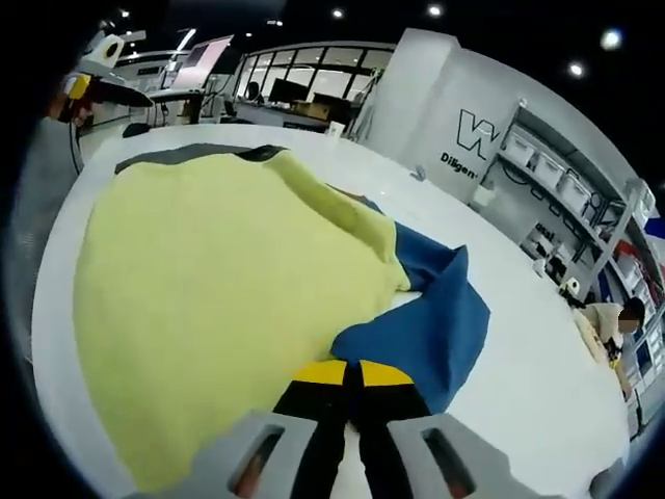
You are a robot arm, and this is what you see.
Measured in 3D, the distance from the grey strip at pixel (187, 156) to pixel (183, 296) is 310 mm.
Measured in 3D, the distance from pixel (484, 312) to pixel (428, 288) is 74 mm.
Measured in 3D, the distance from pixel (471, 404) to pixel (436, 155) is 2781 mm.
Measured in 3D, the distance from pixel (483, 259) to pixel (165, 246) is 499 mm.
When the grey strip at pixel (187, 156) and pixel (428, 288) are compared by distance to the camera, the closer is pixel (428, 288).
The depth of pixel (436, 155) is 2302 mm.
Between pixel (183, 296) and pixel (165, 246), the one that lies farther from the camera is pixel (165, 246).
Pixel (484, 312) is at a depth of 199 mm.
